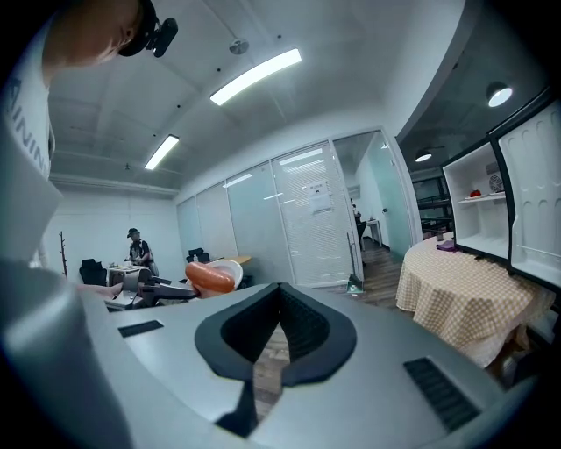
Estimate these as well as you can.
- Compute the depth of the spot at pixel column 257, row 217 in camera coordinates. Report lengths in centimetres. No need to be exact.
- 215cm.
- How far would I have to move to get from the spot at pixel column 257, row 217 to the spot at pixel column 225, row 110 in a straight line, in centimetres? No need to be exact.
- About 201cm apart.
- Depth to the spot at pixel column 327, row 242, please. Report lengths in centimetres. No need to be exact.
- About 178cm from the camera.
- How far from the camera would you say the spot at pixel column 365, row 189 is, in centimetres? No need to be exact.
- Its depth is about 298cm.
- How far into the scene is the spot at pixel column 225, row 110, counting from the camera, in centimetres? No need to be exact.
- 182cm or so.
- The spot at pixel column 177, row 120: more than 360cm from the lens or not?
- No.
